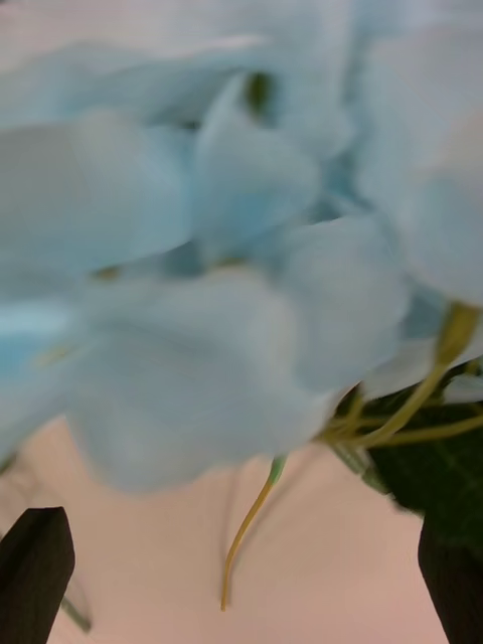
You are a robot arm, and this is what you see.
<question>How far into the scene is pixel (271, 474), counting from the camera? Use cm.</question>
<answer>Depth: 15.7 centimetres.</answer>
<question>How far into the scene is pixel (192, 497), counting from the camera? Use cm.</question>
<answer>Depth: 18.6 centimetres.</answer>
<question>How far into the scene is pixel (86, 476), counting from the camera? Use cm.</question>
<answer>Depth: 20.3 centimetres.</answer>
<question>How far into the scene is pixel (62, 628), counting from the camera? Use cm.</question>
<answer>Depth: 32.6 centimetres.</answer>
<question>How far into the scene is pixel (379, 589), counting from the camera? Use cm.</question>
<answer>Depth: 18.0 centimetres.</answer>
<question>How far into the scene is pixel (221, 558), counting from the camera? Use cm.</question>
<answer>Depth: 20.5 centimetres.</answer>
